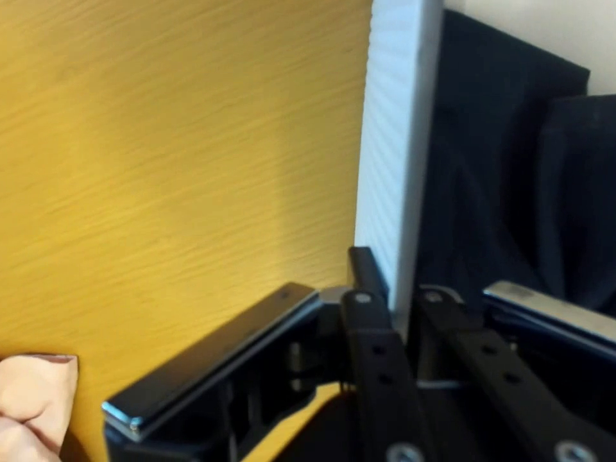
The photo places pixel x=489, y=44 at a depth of 9.6 inches.
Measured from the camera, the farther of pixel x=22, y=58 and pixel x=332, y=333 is pixel x=22, y=58.
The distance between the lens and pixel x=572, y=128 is 9.9 inches.
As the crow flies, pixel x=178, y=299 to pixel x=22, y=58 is 6.8 inches.
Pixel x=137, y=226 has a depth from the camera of 11.9 inches.
